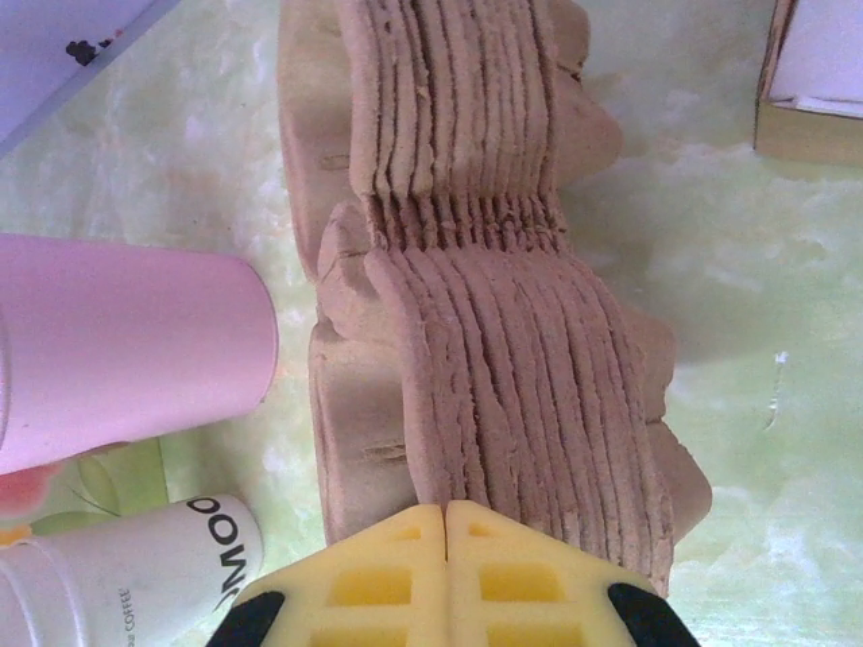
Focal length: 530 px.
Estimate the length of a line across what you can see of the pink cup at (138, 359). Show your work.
Actual size: about 9.8 cm
Opposite edges: (138, 247), (138, 438)
Size in pixels = 438 - 247 = 191 px
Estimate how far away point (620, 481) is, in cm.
11.9
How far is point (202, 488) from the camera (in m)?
0.354
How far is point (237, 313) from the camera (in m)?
0.291
